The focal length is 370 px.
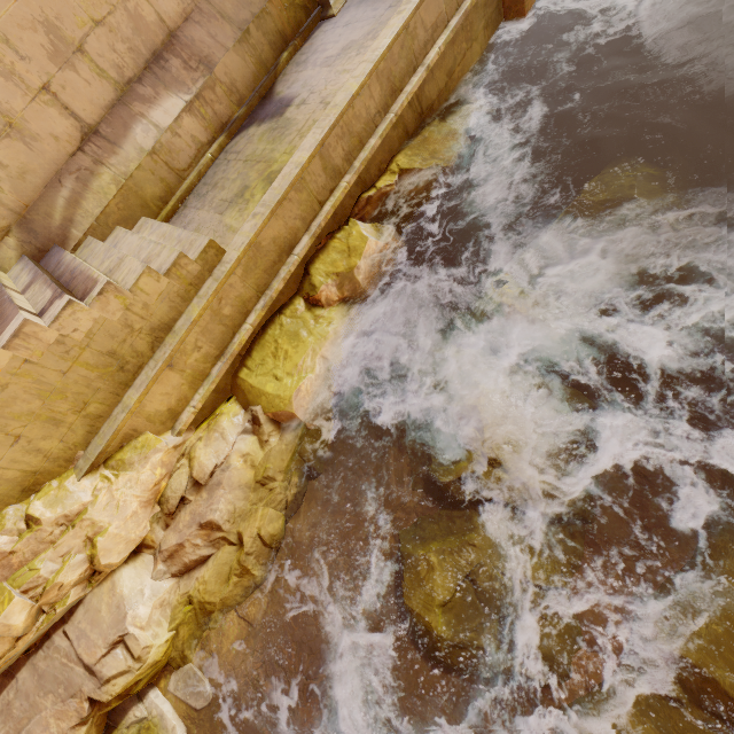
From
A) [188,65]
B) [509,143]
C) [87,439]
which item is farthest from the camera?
[509,143]

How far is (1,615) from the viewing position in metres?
3.65

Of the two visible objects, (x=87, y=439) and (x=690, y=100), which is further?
(x=690, y=100)

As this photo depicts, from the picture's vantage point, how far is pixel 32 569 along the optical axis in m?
3.88

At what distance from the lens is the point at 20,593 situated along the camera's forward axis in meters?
3.81

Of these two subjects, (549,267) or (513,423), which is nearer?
(513,423)

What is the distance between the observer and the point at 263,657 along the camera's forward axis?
405 centimetres

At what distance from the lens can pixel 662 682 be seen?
9.34 feet

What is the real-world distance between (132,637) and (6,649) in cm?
120

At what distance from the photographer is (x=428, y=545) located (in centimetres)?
386

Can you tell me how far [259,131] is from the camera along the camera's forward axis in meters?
5.88

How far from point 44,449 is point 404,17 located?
7.22 meters

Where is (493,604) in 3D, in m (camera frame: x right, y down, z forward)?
(1.18, 2.21, 3.41)

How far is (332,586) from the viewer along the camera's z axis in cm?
411

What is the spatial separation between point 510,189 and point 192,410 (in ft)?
20.0

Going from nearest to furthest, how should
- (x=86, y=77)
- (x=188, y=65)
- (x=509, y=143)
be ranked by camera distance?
(x=86, y=77) < (x=188, y=65) < (x=509, y=143)

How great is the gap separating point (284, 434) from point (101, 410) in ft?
7.07

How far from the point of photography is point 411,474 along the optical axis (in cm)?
445

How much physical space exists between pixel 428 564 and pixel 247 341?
3647 millimetres

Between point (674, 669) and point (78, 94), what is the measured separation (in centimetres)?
912

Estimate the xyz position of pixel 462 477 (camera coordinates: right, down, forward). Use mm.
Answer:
(1030, 1191, 3949)

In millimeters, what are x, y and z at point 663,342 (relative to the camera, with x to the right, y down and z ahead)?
(3137, -261, 3883)

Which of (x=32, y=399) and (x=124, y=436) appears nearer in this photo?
(x=32, y=399)
